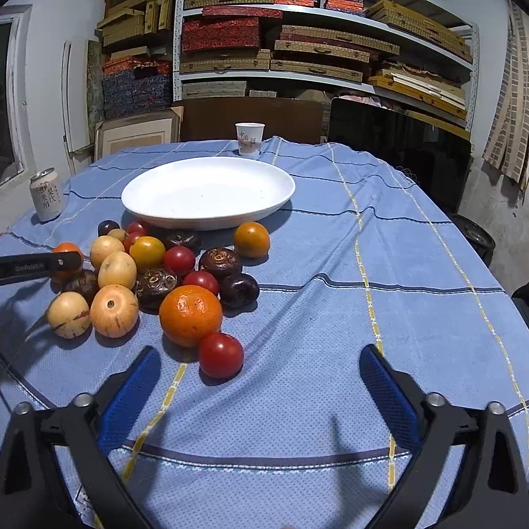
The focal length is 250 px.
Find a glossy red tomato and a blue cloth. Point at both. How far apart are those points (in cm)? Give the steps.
Glossy red tomato: at (201, 278), depth ≈ 20.4 cm
Blue cloth: at (287, 443), depth ≈ 12.4 cm
Difference in the image plane ≈ 11.7 cm
Depth difference = 20.4 − 12.4 = 8.0 cm
Straight-line distance = √(difference in the image plane² + depth difference²) = √(11.7² + 8.0²) = 14.2 cm
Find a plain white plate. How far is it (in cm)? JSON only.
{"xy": [194, 193], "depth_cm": 37.1}
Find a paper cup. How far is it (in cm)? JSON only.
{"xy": [249, 133], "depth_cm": 54.0}
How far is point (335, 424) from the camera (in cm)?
13.4
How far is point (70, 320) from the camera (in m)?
0.155
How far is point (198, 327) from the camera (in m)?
0.161
